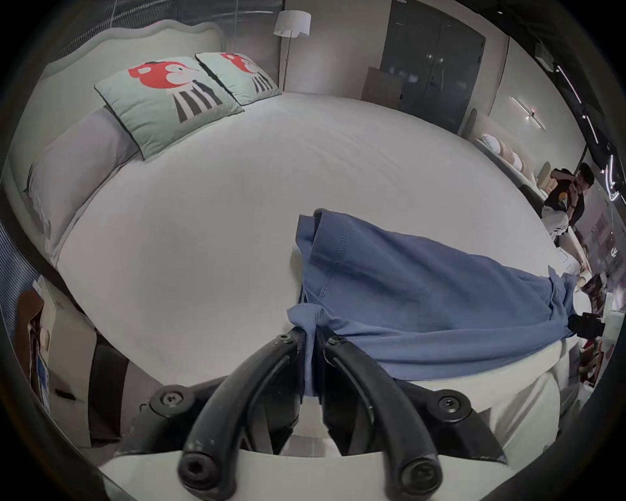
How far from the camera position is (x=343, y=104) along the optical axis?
2.432ft

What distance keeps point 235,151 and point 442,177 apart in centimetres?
43.5

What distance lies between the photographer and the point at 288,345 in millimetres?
83

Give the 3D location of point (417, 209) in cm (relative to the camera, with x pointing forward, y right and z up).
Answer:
(23.8, 15.0, 5.9)

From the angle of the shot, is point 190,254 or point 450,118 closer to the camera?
point 190,254

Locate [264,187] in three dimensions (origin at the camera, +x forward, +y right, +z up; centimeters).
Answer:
(23.3, -6.6, 8.4)

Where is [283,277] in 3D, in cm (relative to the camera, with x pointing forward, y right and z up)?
(16.0, -2.6, -2.3)

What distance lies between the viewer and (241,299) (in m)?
0.14

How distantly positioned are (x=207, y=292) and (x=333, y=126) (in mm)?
500

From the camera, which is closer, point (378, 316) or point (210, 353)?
point (210, 353)

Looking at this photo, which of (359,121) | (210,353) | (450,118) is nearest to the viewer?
(210,353)

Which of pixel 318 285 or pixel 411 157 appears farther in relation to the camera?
pixel 411 157

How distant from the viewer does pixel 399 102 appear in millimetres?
1315

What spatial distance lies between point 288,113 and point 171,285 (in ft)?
2.04

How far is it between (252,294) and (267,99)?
995 millimetres

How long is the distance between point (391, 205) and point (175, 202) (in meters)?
0.30

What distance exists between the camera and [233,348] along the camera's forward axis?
0.12m

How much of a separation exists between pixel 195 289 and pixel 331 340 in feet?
0.42

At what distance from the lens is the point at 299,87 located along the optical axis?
1904 mm

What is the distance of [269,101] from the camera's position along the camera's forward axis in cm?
66.2

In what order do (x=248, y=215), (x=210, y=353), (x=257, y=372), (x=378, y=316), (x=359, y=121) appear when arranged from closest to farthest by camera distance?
1. (x=257, y=372)
2. (x=210, y=353)
3. (x=378, y=316)
4. (x=248, y=215)
5. (x=359, y=121)

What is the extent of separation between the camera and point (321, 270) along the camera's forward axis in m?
0.15

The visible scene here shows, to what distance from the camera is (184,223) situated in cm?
18.6
